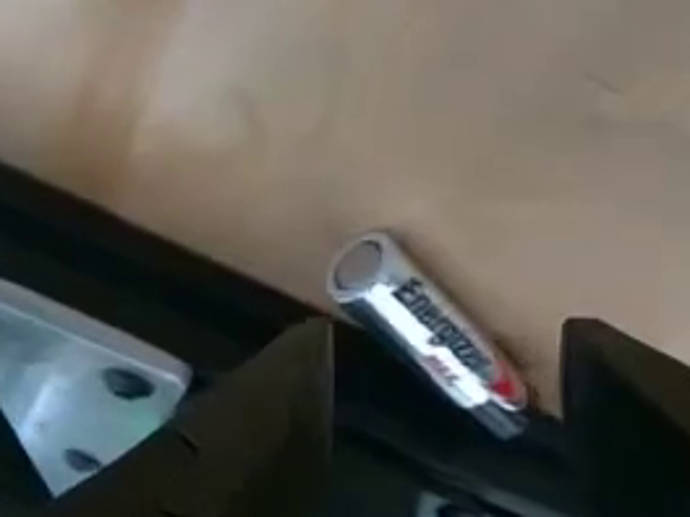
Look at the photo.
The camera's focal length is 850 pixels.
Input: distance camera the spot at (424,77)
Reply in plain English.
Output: Relative to the camera, the spot at (424,77) sits at a depth of 115 millimetres.
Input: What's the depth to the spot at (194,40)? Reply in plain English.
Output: The spot at (194,40) lies at roughly 121 millimetres from the camera.
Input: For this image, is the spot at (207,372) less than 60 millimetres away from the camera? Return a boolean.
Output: false
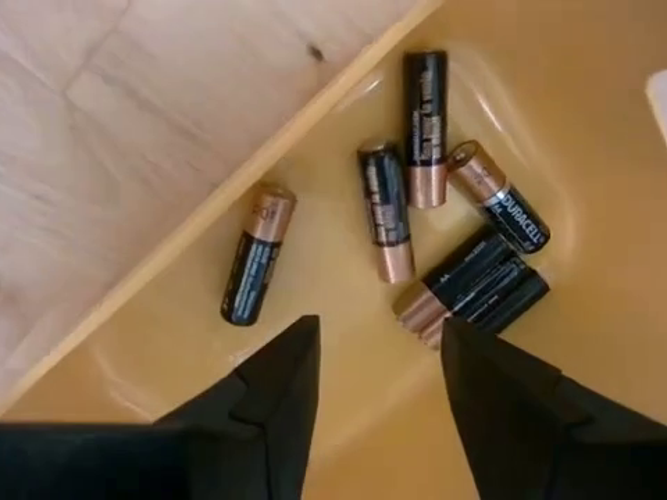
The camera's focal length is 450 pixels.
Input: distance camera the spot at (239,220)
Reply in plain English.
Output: Relative to the camera, the spot at (239,220) sits at a depth of 152 millimetres.
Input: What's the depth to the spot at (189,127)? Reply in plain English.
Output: The spot at (189,127) lies at roughly 138 millimetres from the camera.
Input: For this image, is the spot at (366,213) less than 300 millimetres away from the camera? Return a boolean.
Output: true
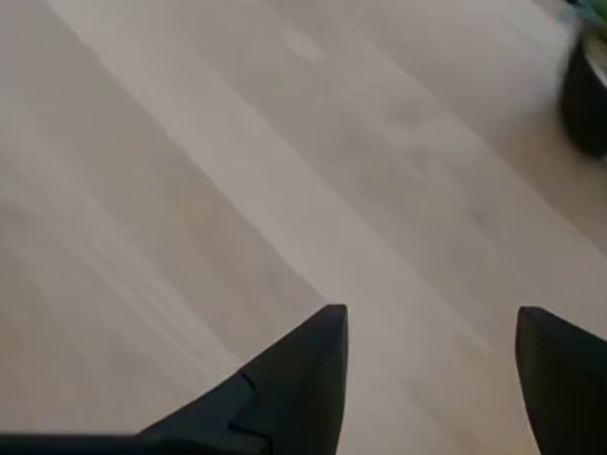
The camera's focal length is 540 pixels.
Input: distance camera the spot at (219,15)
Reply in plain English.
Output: Relative to the camera, the spot at (219,15) sits at a depth of 339 millimetres.
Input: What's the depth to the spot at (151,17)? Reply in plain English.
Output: The spot at (151,17) lies at roughly 332 millimetres from the camera.
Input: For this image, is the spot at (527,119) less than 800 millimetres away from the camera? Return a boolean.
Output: true
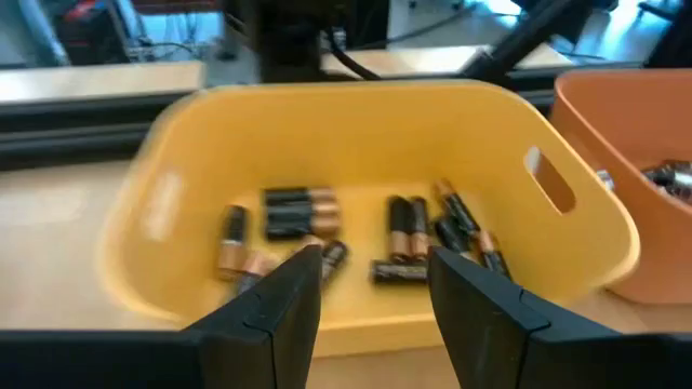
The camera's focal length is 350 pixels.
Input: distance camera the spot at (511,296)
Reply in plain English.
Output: Relative to the camera, the spot at (511,296) sits at a depth of 69 millimetres.
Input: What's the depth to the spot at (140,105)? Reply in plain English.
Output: The spot at (140,105) lies at roughly 305 millimetres from the camera.
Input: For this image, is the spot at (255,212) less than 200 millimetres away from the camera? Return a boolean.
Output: false
